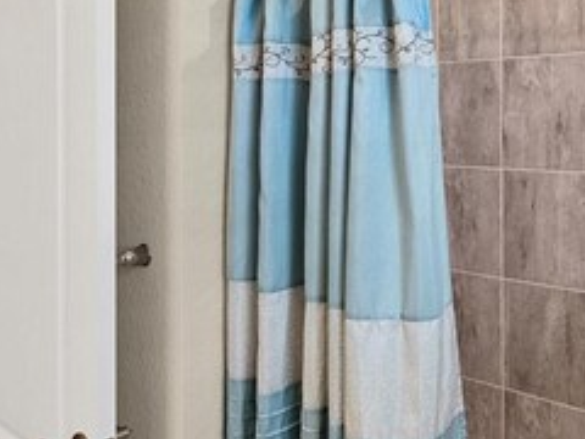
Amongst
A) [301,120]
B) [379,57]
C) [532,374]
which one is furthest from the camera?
[532,374]

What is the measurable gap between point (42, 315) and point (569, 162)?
1.18 metres

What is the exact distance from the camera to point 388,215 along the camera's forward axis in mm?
1185

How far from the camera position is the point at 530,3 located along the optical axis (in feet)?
5.17

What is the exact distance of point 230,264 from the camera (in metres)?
1.41

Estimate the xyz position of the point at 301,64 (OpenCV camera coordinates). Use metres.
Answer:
(0.02, -0.32, 1.33)

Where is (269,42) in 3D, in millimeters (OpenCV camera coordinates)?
(-40, -350, 1302)

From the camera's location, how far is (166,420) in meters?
1.42

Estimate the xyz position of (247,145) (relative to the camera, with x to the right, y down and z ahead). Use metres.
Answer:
(-0.08, -0.16, 1.37)

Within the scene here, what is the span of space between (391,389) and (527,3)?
1018mm

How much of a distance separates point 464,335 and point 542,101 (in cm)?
70

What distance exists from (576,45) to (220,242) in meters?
0.95

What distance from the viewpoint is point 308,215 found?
4.31ft

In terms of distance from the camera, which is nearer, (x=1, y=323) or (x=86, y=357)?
(x=86, y=357)

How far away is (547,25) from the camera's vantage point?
5.06 ft

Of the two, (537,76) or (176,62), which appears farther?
(537,76)

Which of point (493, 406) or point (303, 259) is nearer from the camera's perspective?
point (303, 259)

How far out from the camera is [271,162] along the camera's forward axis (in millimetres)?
1331

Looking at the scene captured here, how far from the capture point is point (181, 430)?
4.59 ft

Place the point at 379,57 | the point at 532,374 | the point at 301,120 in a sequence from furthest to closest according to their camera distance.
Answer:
the point at 532,374, the point at 301,120, the point at 379,57

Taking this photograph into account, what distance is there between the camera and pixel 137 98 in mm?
1416

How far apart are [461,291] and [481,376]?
238mm

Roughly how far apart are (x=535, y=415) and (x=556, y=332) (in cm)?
24
